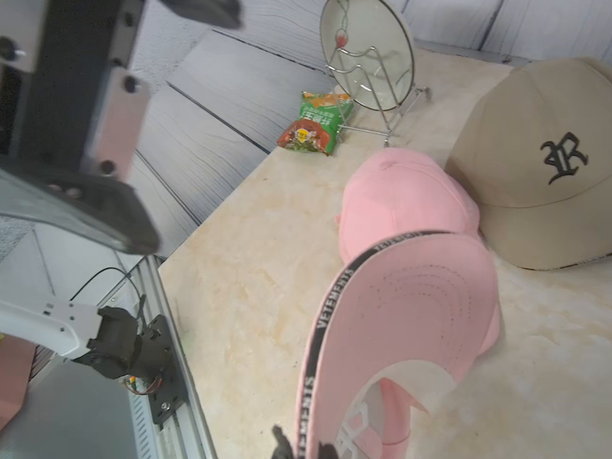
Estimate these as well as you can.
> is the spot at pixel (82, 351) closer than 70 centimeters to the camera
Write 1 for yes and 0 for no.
1
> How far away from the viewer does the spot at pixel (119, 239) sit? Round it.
11 centimeters
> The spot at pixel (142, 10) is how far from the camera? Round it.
15 centimeters
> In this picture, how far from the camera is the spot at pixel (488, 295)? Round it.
15 centimeters
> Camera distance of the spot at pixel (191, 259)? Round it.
68 centimeters
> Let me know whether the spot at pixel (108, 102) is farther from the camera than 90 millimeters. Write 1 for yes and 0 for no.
1
